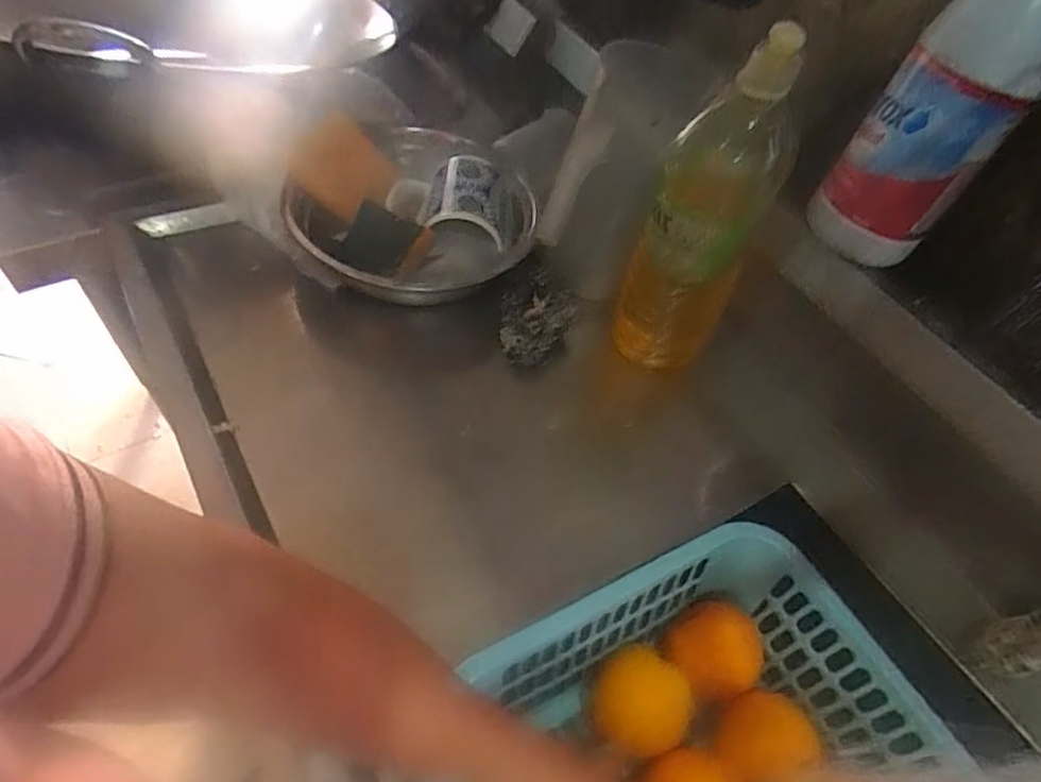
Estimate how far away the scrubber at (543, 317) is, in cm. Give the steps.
Edges: (539, 266), (539, 367)
True size ≈ 9.6 cm
Size in the image = 367 − 266 = 101 px
Focal length ≈ 640 px
Distance = focal length × true size ÷ size in the image = 640 × 9.6 ÷ 101 = 60.8 cm
